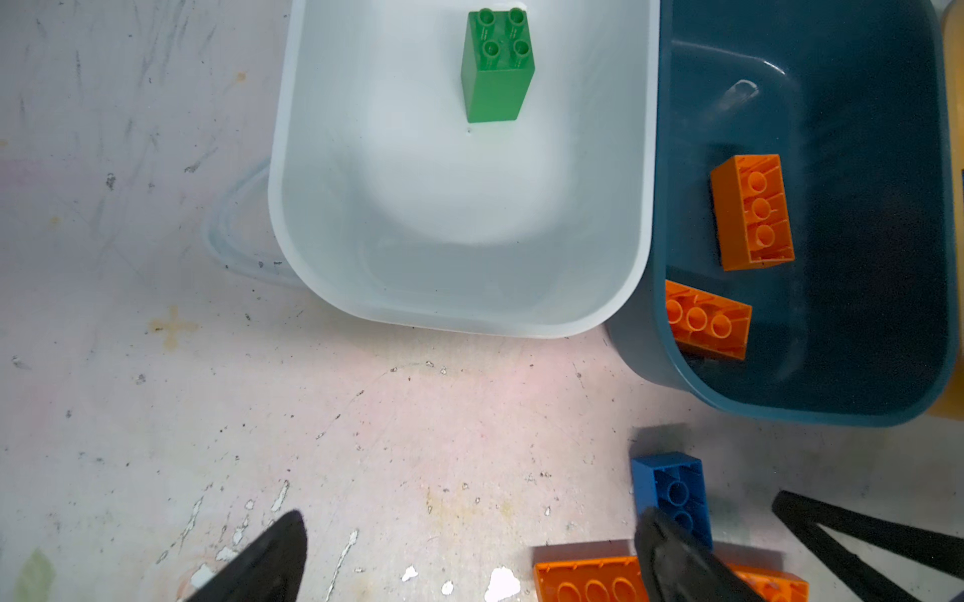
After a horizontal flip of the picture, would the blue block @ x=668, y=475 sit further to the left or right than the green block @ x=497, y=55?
left

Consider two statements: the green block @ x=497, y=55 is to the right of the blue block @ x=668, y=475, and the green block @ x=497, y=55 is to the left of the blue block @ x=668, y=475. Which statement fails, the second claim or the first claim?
the first claim

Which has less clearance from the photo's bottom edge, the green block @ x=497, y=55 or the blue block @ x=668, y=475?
the blue block

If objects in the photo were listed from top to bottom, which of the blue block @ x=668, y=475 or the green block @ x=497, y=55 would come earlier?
the green block

